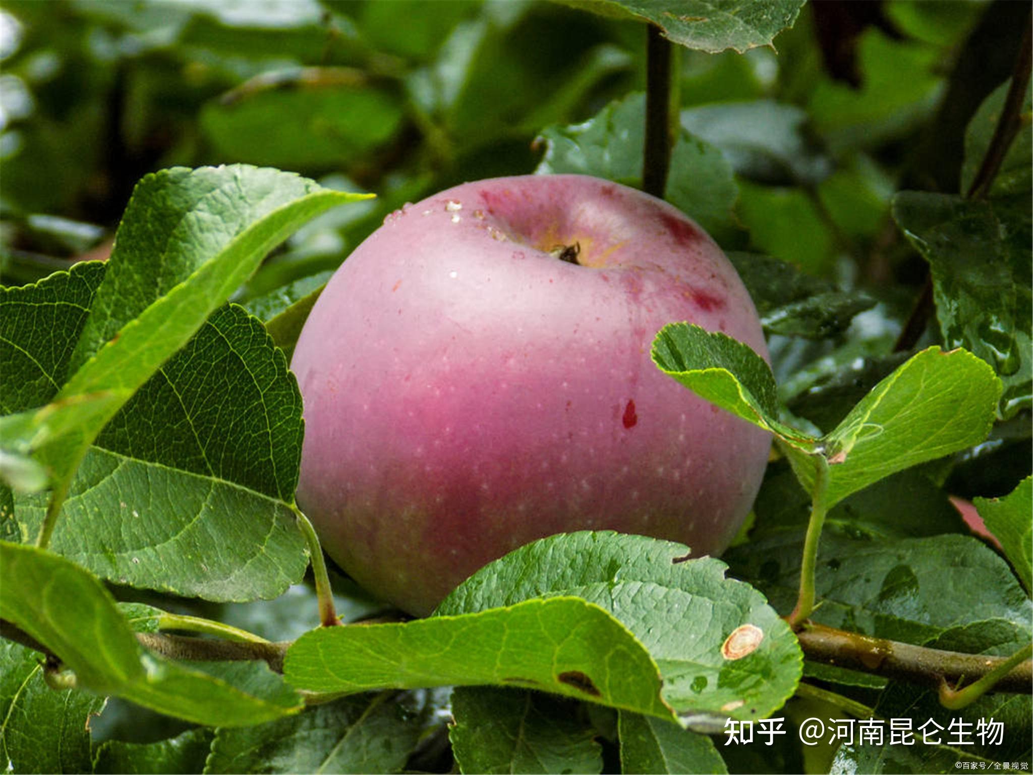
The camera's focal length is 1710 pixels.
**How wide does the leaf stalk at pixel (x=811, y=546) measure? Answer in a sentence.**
A gripper closing on the leaf stalk at pixel (x=811, y=546) needs an opening of about 0.2 centimetres.

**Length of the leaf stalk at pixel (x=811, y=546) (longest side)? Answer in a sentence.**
The length of the leaf stalk at pixel (x=811, y=546) is about 2.7 centimetres.

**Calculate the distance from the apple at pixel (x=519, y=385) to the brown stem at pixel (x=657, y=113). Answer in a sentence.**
The apple at pixel (x=519, y=385) and the brown stem at pixel (x=657, y=113) sit about 8.8 centimetres from each other.

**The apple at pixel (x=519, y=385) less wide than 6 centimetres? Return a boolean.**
False

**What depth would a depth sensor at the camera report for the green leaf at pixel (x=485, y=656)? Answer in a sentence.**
The green leaf at pixel (x=485, y=656) lies at roughly 23.9 centimetres from the camera.

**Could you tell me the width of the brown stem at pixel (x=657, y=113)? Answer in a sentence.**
The width across the brown stem at pixel (x=657, y=113) works out to 0.4 centimetres.

